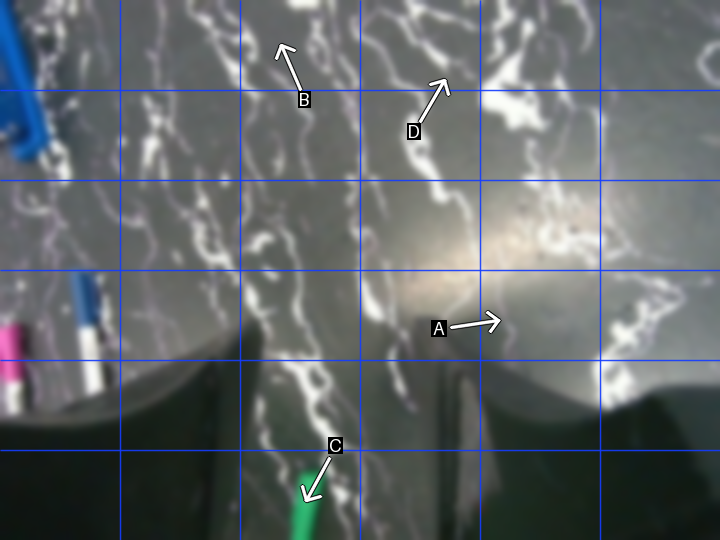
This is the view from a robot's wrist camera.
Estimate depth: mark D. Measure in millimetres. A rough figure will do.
240 mm
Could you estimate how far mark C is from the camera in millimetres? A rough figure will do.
243 mm
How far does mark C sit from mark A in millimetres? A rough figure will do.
144 mm
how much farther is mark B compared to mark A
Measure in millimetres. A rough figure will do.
45 mm
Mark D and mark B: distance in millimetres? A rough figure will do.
106 mm
